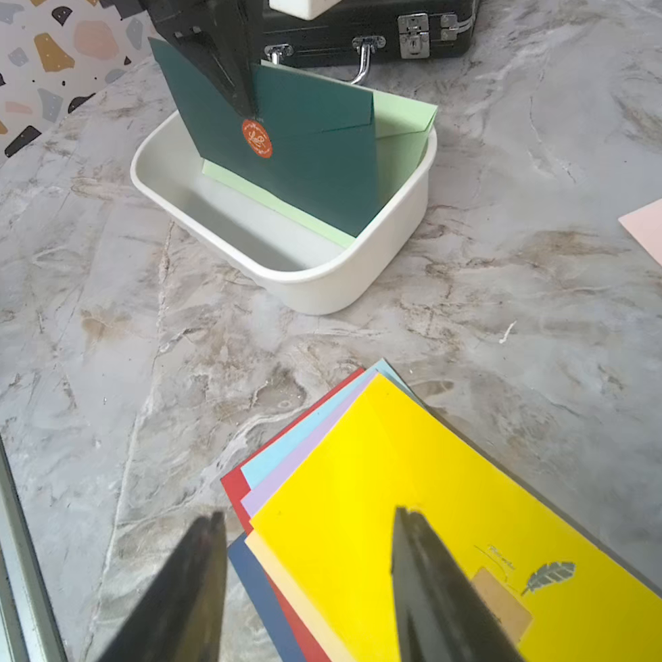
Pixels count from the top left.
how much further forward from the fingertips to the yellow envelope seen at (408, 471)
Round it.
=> Roughly 12 centimetres ahead of the tips.
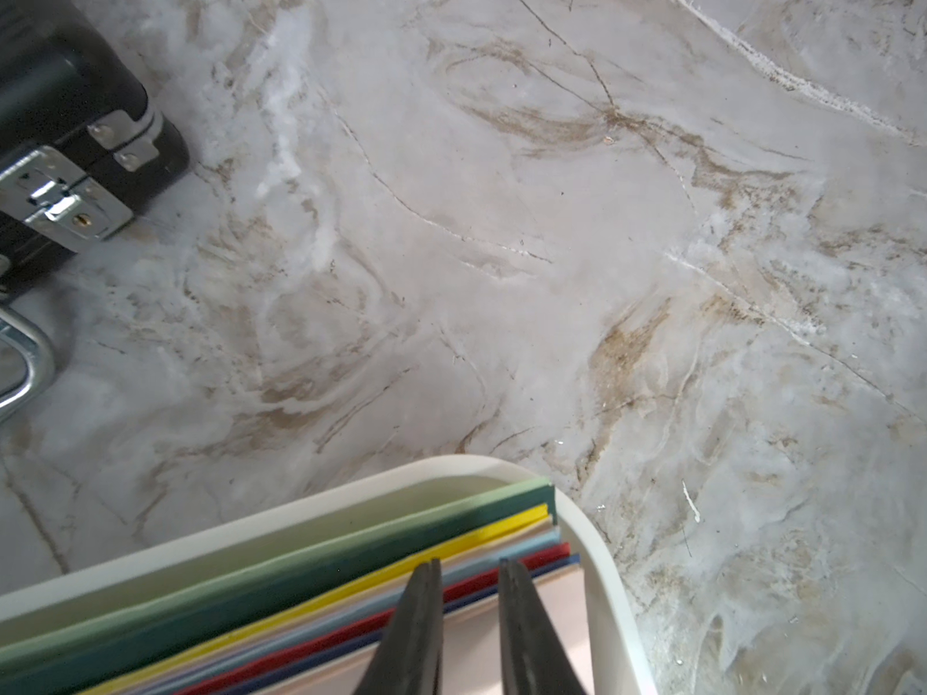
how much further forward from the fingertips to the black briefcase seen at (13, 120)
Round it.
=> Roughly 8 centimetres ahead of the tips.
